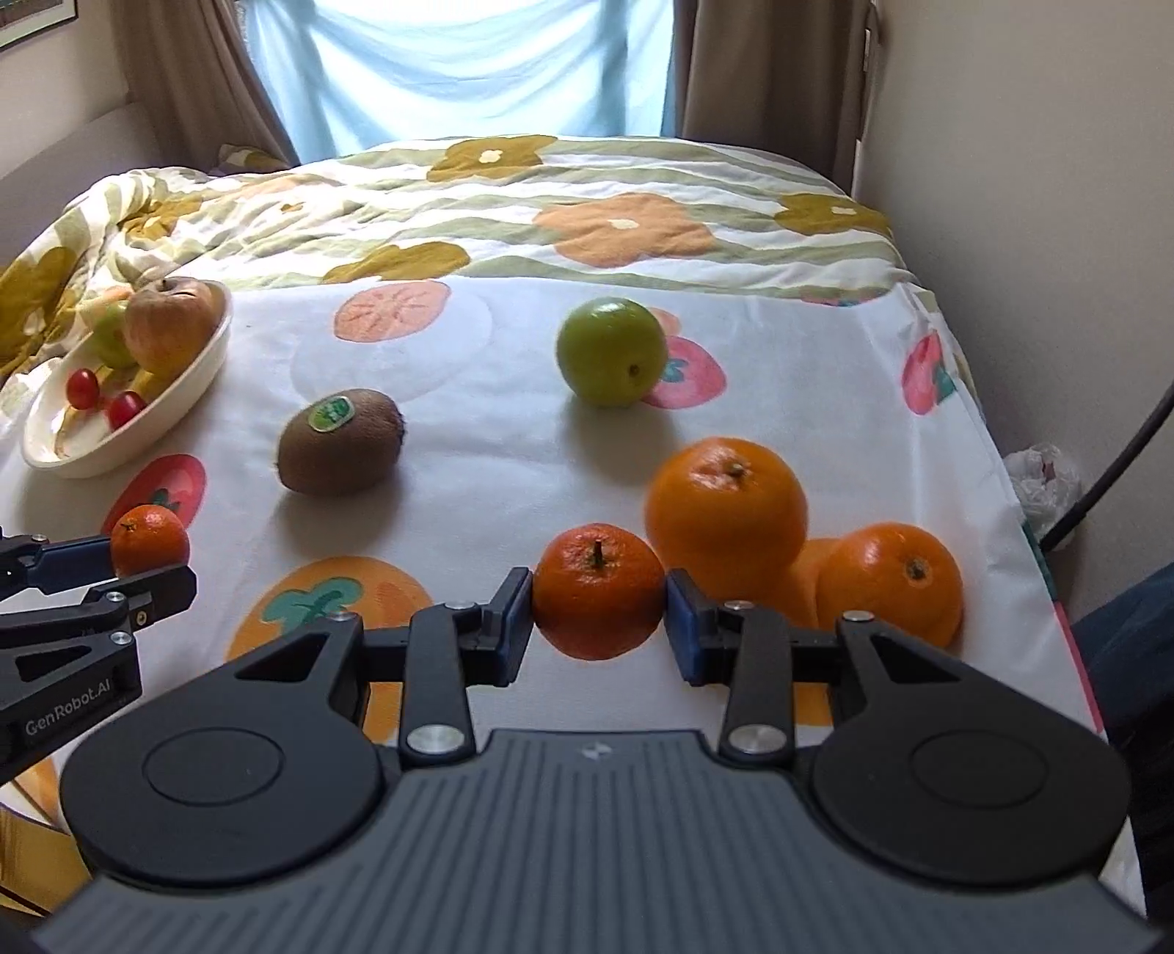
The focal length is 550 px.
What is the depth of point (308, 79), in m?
1.217
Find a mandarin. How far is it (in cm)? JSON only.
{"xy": [599, 591], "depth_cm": 11.9}
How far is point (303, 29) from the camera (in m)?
1.091
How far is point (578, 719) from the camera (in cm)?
17.2
